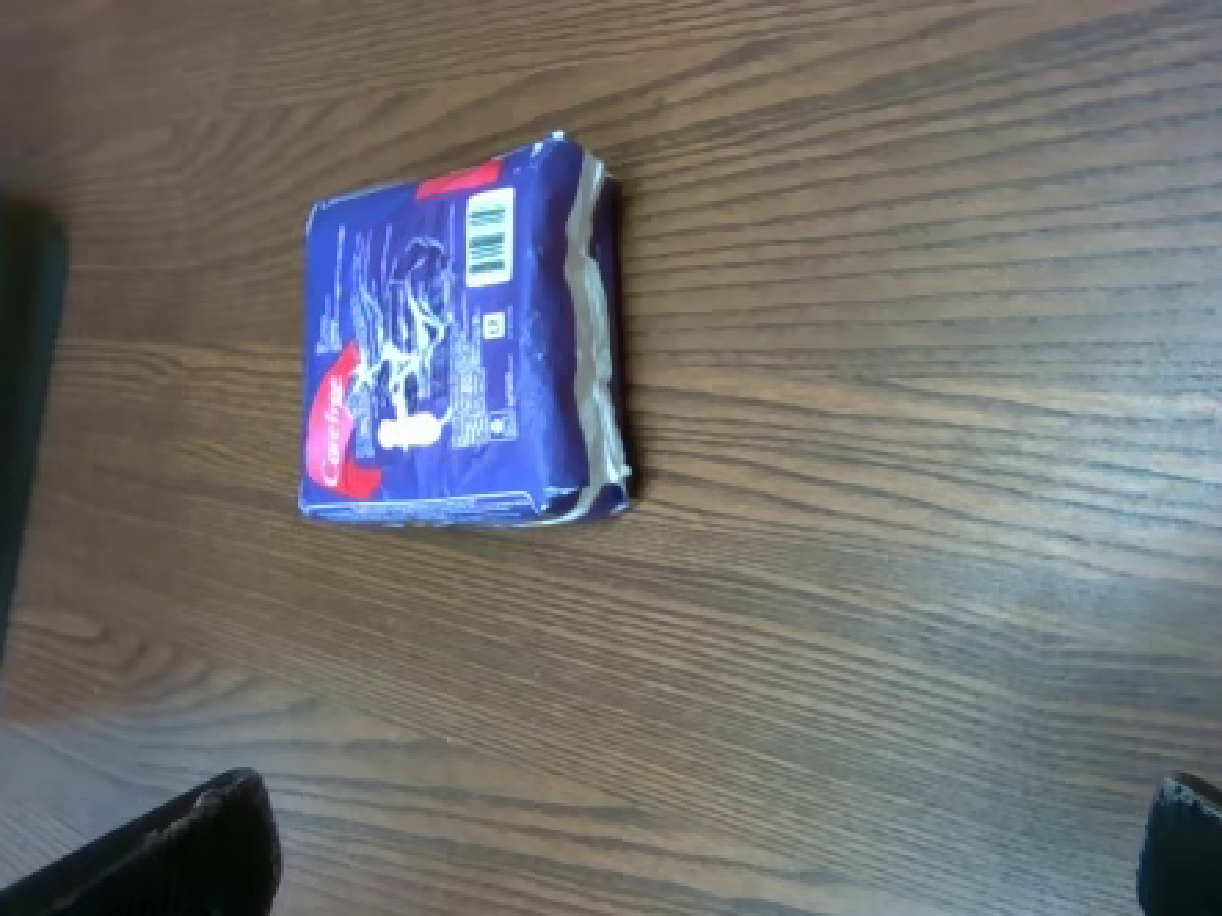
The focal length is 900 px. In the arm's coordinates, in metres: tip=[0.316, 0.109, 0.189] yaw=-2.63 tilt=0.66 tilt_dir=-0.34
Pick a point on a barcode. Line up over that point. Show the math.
Barcode: pixel (486, 205)
Spot straight below the gripper: (1005, 639)
Error right in the picture ≈ -0.158 m
Error up in the picture ≈ 0.143 m
Picture right, in the arm's axes = (cos(yaw), sin(yaw)) = (cos(-2.63), sin(-2.63)) = (-0.872, -0.490)
Picture up, in the arm's axes = (-sin(yaw), cos(yaw)) = (0.490, -0.872)
Move = error right · picture right + error up · picture up = -0.158 · (-0.872, -0.490) + 0.143 · (0.490, -0.872) = (0.208, -0.047) m
Goal = tip + move = (0.316, 0.109) + (0.208, -0.047) = (0.524, 0.062) m
Distance to move = √(0.208² + (-0.047)²) = 0.213 m
Lined up before the move (within 0.02 m)? 0.213 ≥ 0.02, so no
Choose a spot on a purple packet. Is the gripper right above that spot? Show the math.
Purple packet: pixel (464, 417)
Spot straight below the gripper: (1005, 639)
Error right in the picture ≈ -0.167 m
Error up in the picture ≈ 0.071 m
Picture right, in the arm's axes = (cos(yaw), sin(yaw)) = (cos(-2.63), sin(-2.63)) = (-0.872, -0.490)
Picture up, in the arm's axes = (-sin(yaw), cos(yaw)) = (0.490, -0.872)
Move = error right · picture right + error up · picture up = -0.167 · (-0.872, -0.490) + 0.071 · (0.490, -0.872) = (0.180, 0.020) m
Goal = tip + move = (0.316, 0.109) + (0.180, 0.020) = (0.496, 0.129) m
Distance to move = √(0.180² + 0.020²) = 0.181 m
Lined up (within 0.02 m)? 0.181 ≥ 0.02, so no
